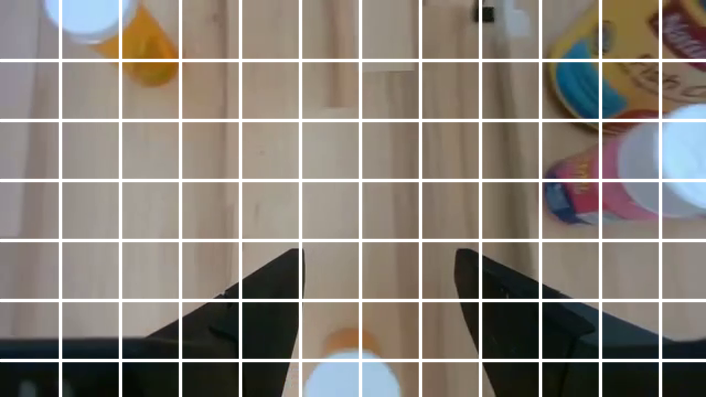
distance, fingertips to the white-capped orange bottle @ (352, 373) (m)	0.079
